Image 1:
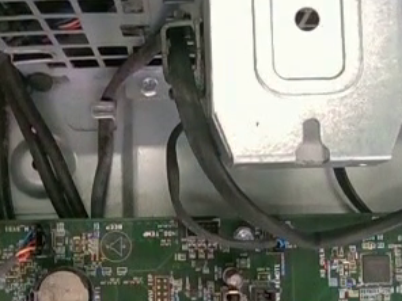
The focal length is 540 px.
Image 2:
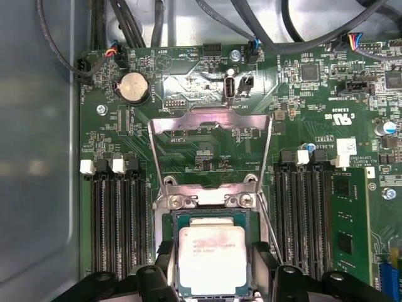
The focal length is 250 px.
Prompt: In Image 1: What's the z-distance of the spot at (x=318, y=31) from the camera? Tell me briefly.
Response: Estimated at 5.5 inches.

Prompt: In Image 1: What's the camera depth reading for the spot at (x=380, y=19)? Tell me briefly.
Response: Depth: 5.5 inches.

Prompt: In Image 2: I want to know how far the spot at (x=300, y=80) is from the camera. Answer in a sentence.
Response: It's 6.8 inches away.

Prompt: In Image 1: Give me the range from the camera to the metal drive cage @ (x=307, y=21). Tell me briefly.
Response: About 5.6 inches from the camera.

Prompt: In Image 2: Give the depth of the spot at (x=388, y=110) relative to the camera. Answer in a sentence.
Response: It's 6.7 inches away.

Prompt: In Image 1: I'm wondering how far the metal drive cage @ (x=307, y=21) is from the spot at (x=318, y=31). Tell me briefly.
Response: ~0.2 inches

